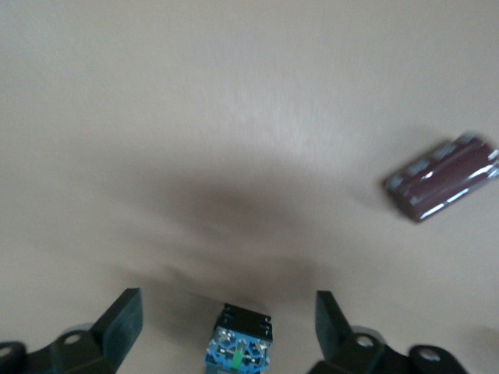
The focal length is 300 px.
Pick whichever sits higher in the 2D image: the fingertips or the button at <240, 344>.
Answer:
The fingertips are higher in the 2D image.
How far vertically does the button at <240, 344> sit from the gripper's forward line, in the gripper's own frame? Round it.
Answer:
The TCP, moving up or down in the tool frame to center on the button at <240, 344>, needs to go 3 cm down.
